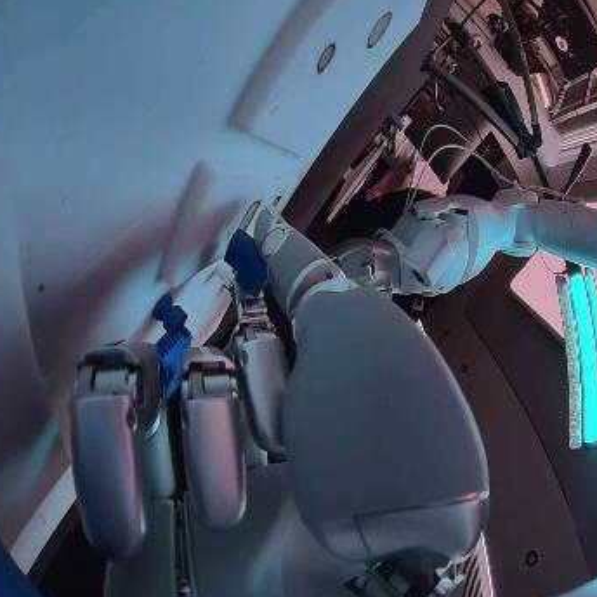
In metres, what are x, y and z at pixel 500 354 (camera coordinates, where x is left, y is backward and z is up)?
(-1.734, -1.526, -0.347)

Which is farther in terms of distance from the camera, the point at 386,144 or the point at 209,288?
the point at 386,144

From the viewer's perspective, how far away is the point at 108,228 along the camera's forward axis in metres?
0.06

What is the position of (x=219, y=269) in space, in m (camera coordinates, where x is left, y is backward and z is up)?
(0.061, -0.175, 0.018)

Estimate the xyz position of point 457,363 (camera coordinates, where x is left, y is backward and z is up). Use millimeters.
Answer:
(-1607, -1996, -499)

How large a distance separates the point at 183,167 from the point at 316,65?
0.07 m

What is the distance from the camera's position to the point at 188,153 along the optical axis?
74 mm

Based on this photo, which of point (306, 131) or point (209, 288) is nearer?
point (306, 131)

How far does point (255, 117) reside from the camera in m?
0.08

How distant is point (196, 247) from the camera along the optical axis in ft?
0.35

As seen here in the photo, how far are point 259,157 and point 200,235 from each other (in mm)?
51

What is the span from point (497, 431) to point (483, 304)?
1151 millimetres

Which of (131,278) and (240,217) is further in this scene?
(240,217)

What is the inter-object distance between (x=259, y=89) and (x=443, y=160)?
4.856ft

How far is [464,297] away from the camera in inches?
92.11

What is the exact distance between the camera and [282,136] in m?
0.11

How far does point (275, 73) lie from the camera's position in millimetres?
74

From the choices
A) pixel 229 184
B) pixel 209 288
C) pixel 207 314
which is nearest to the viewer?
pixel 229 184

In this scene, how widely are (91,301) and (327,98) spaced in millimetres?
147

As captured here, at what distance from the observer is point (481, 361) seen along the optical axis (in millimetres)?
1697

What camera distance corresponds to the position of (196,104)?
0.06 meters

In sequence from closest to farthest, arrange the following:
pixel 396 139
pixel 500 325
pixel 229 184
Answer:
pixel 229 184 → pixel 396 139 → pixel 500 325

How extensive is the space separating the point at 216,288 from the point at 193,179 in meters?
0.13
